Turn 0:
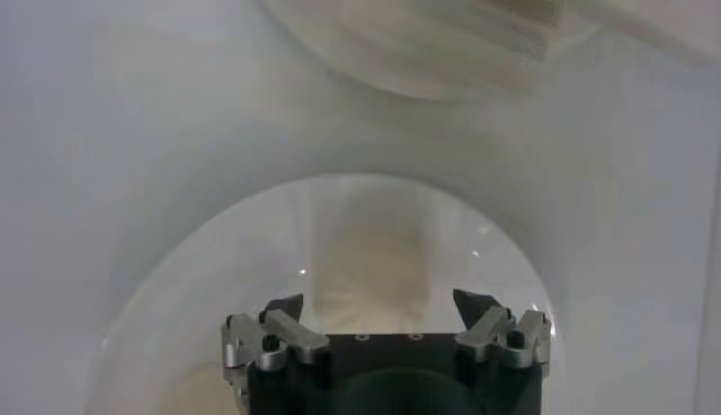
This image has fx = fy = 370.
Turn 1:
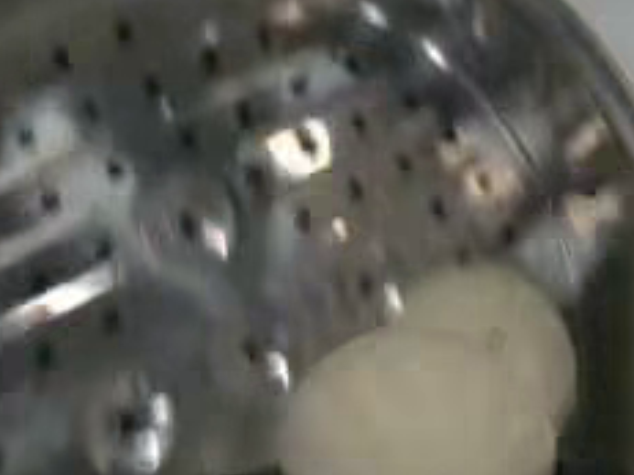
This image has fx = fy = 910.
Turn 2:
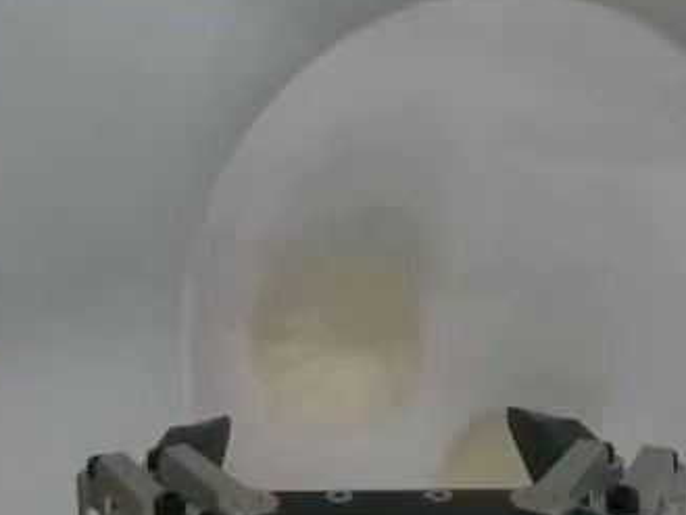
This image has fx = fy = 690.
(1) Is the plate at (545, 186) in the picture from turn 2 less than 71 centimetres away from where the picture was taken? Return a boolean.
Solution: True
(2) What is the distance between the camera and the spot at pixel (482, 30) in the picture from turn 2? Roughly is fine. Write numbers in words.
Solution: Thirty-one centimetres
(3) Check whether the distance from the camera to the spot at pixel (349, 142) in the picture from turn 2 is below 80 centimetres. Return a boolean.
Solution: True
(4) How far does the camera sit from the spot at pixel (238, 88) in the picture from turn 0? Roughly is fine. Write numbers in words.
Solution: Twenty-four centimetres
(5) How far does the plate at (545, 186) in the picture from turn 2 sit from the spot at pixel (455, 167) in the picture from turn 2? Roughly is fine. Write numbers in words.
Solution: Five centimetres
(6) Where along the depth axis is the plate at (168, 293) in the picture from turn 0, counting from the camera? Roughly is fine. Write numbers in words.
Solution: Twenty-one centimetres
